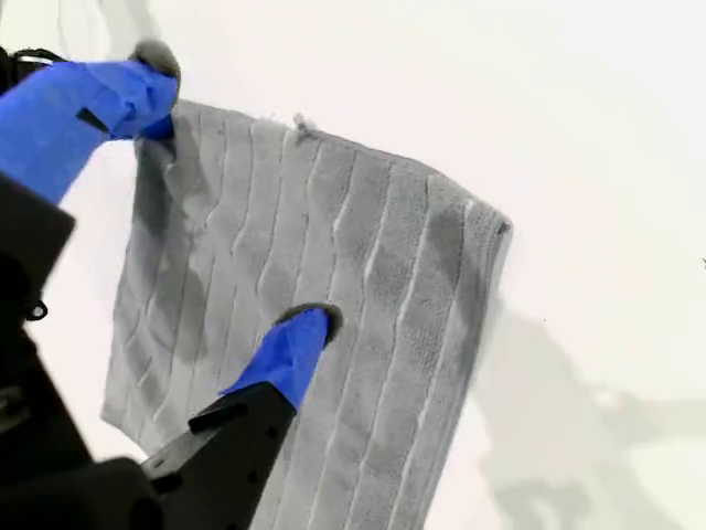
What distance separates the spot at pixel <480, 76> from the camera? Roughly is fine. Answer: 0.21 m
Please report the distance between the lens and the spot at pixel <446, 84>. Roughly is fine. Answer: 0.22 m
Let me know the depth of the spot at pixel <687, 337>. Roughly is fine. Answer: 0.18 m
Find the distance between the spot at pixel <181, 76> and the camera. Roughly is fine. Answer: 0.32 m
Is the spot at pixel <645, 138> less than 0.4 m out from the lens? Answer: yep
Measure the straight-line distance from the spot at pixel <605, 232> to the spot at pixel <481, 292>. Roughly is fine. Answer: 0.06 m
